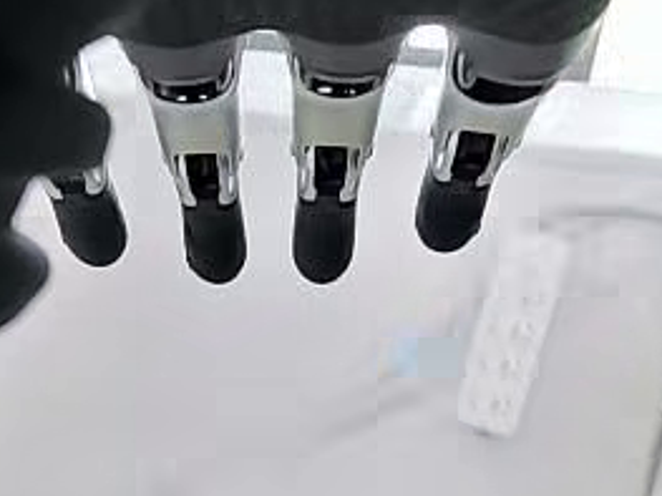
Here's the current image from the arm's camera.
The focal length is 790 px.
depth at the spot at pixel x=358, y=3 (mm) = 84
straight-line distance the spot at pixel x=202, y=446 to the spot at pixel x=592, y=356 (mm) = 440
depth at the spot at pixel x=202, y=446 (mm) = 907
measured distance the spot at pixel x=414, y=351 to the spot at pixel x=351, y=336 (mm) = 70
estimated depth of the spot at pixel x=414, y=351 (mm) = 860
the spot at pixel x=351, y=336 distance from viewpoint (mm) = 874
range the spot at pixel x=41, y=323 to the spot at pixel x=358, y=3 (mm) = 943
